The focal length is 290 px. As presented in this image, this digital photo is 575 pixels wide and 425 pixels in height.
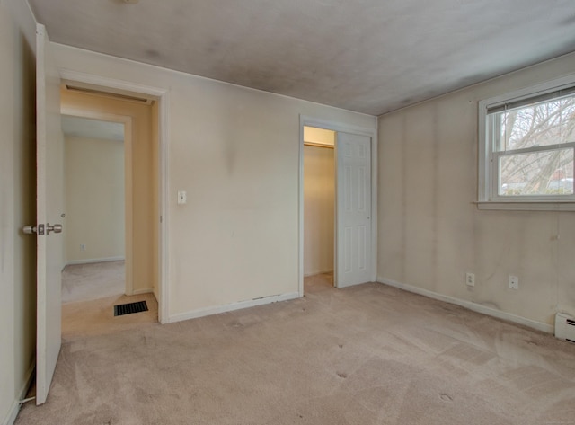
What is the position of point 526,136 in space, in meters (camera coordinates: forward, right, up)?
(2.61, 2.19, 0.70)

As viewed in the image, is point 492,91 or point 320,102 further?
point 320,102

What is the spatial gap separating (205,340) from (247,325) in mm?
406

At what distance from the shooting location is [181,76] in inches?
104

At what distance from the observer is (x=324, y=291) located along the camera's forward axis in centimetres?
357

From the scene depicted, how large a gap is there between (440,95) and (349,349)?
9.30 ft

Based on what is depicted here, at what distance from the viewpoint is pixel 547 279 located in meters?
2.46

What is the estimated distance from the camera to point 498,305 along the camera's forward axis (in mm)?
2770

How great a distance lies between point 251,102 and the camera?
9.82 feet

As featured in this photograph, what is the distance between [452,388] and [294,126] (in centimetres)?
272

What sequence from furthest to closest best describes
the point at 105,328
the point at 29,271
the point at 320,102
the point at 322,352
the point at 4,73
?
the point at 320,102, the point at 105,328, the point at 322,352, the point at 29,271, the point at 4,73

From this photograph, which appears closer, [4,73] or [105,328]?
[4,73]

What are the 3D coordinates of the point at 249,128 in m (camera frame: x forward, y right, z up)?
(2.99, -0.40, 0.88)

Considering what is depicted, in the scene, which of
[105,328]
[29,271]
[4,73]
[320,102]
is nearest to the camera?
[4,73]

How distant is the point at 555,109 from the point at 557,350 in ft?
6.45

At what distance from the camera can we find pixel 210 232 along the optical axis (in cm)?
281

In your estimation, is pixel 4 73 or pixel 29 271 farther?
pixel 29 271

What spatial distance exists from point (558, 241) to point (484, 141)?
1.09 meters

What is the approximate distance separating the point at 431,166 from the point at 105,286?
4408 mm

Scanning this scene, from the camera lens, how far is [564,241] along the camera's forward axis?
2361 millimetres

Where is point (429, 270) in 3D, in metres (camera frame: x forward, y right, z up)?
(3.37, 1.68, -0.69)

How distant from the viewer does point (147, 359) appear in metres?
1.99

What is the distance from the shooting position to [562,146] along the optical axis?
7.79 ft
